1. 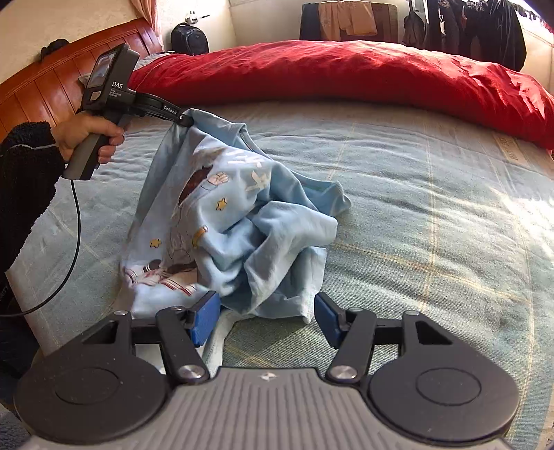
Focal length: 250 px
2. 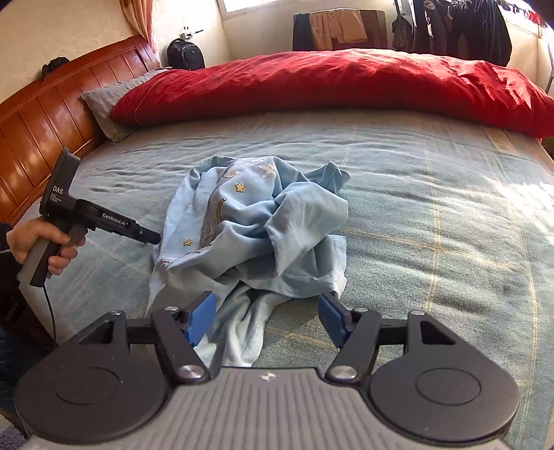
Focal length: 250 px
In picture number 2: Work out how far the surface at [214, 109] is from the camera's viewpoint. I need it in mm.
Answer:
It's about 800 mm away.
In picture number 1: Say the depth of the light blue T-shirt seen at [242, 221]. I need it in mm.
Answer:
Roughly 203 mm.
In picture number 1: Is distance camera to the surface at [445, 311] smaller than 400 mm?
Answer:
Yep
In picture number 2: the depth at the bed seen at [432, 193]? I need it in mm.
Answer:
Its depth is about 339 mm.
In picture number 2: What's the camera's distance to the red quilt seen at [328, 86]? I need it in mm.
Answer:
Close to 621 mm.
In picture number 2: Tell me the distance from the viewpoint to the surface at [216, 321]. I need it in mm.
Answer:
Looks like 246 mm.
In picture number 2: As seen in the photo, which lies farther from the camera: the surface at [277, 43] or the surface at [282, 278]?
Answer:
It's the surface at [277, 43].
